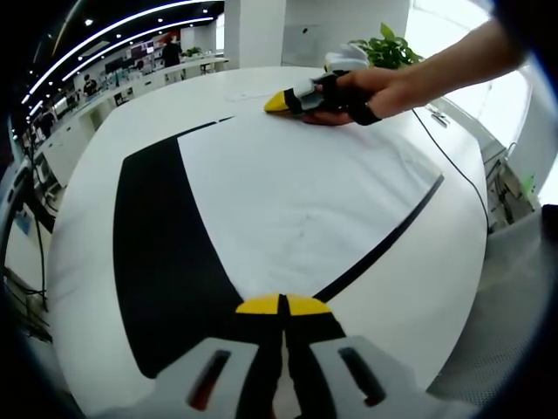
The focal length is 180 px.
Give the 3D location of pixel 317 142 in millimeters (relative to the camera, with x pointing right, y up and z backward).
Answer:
(51, 93, -241)

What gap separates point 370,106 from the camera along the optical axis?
0.20 m

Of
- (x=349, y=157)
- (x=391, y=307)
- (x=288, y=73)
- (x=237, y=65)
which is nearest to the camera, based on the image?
(x=391, y=307)

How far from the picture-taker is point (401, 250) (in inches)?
5.96

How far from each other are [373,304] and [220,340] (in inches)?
4.68

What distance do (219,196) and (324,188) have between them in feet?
0.35

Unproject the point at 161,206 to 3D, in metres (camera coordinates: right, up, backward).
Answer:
(-0.128, 0.003, -0.167)

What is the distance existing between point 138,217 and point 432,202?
379mm

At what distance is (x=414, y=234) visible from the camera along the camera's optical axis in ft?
0.54

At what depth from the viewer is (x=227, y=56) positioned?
206.6 cm

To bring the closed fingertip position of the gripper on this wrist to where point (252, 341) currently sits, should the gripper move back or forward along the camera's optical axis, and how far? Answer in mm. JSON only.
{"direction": "back", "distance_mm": 53}

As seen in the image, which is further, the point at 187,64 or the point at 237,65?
the point at 237,65

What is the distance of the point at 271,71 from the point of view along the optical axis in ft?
2.32

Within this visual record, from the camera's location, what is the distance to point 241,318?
0.259 ft

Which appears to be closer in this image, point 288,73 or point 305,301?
point 305,301

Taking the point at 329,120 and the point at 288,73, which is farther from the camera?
the point at 288,73

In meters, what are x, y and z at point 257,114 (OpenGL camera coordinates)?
(-0.043, 0.171, -0.299)

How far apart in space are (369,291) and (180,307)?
0.492ft

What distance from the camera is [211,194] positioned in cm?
17.9

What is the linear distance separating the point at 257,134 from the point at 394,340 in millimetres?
292

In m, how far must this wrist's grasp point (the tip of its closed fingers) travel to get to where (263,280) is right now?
0.02

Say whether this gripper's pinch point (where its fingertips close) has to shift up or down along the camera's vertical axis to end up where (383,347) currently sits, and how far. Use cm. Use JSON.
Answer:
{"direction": "down", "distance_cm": 4.9}

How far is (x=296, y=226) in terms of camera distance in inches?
6.20

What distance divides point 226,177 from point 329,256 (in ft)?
0.44

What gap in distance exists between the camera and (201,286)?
123 millimetres

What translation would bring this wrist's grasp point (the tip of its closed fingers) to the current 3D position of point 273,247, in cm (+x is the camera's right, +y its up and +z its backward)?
(-1.0, 2.8, -3.0)

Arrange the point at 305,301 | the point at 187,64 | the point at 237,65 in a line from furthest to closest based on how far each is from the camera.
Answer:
the point at 237,65
the point at 187,64
the point at 305,301
